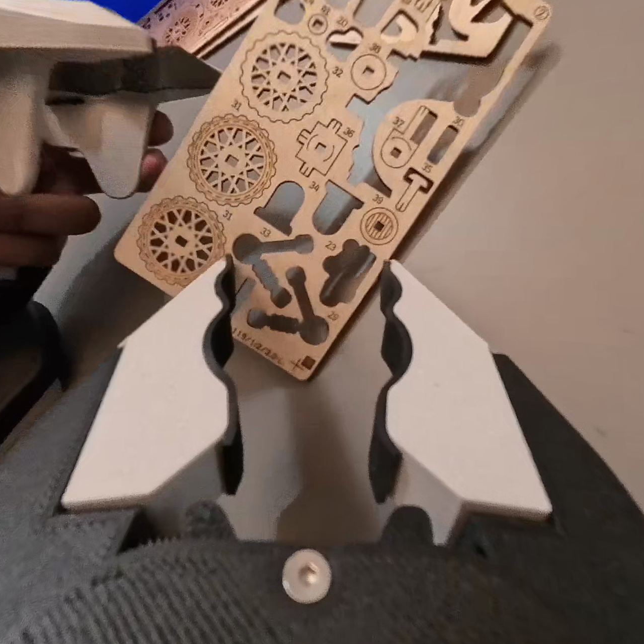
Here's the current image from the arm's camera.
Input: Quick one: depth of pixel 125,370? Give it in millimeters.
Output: 85
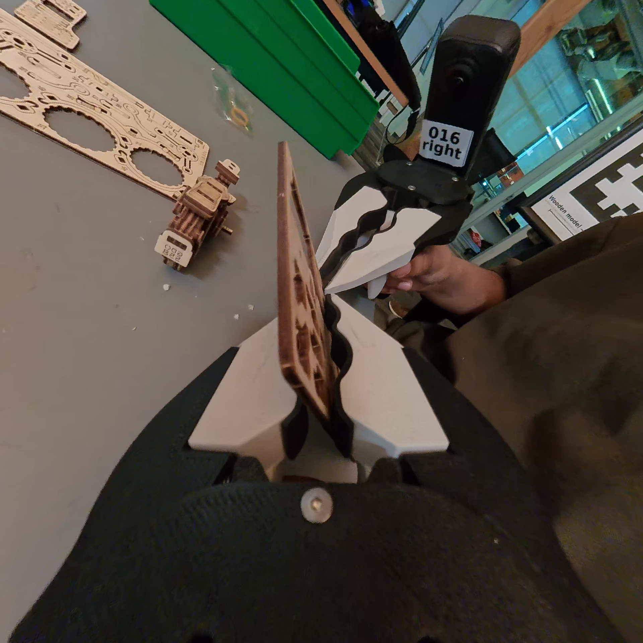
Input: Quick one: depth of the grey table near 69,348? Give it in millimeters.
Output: 116
